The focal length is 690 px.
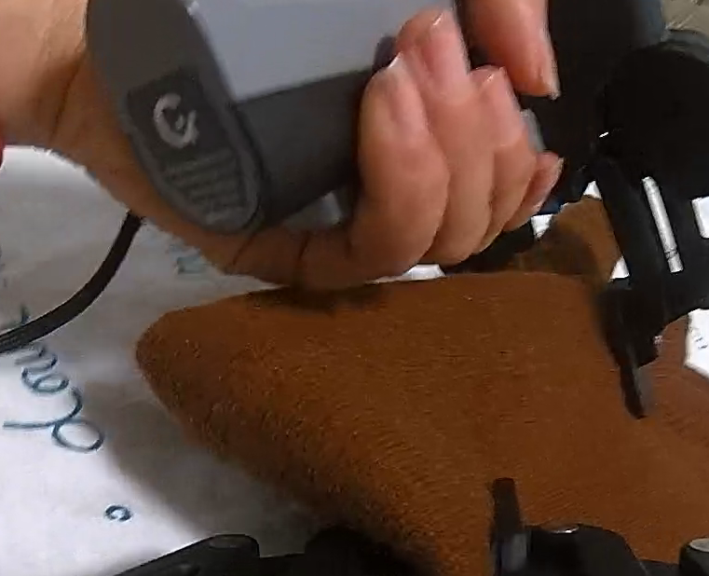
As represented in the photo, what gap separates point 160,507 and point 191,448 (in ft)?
0.064

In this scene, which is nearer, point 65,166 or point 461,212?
point 461,212

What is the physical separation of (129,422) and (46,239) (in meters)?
0.070

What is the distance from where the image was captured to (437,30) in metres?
0.124

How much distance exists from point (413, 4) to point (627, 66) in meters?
0.079

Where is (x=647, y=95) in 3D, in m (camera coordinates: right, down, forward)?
(0.082, -0.057, 0.182)

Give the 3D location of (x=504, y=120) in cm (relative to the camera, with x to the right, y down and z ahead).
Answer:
(3.0, -3.5, 14.0)

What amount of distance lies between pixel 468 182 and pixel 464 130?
11mm

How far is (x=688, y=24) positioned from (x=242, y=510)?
41.21 inches

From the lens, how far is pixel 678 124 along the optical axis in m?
0.182

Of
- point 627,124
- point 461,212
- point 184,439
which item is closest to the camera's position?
point 461,212

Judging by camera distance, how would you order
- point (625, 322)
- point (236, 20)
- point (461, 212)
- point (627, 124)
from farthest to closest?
point (625, 322) > point (627, 124) > point (461, 212) > point (236, 20)

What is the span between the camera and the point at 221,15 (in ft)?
0.321

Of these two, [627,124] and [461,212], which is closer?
[461,212]

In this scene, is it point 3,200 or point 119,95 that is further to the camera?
point 3,200

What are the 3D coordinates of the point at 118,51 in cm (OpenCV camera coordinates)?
(-3.9, -3.8, 10.4)

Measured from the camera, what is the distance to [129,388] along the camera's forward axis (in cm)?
16.7

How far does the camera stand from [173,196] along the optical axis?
12.2cm

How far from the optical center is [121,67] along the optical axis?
106mm

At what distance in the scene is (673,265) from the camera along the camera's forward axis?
0.212 m

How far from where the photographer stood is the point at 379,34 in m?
0.128

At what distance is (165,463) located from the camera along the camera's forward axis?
0.505ft

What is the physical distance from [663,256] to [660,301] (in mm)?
15
